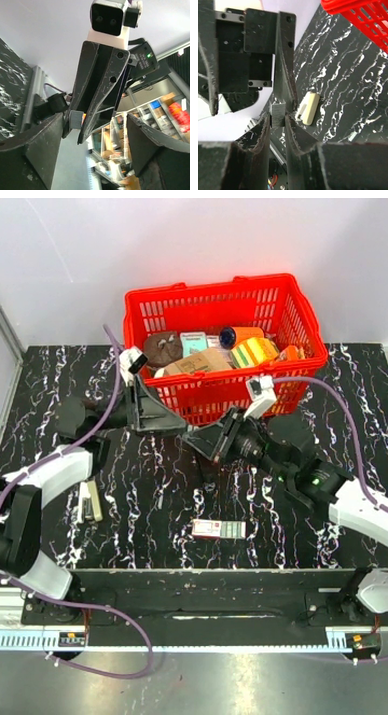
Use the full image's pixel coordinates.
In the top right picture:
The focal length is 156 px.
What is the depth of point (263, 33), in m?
0.188
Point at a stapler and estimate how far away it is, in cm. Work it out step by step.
Location: (307, 109)
Endpoints: (302, 122), (314, 92)
Size in pixels = √((314 − 302)² + (122 − 92)²) = 32 px
Real size ≈ 10.2 cm
Distance from the camera = focal length × real size / size in pixels = 156 × 10.2 / 32 = 49.7 cm
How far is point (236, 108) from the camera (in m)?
0.301
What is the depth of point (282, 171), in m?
0.504
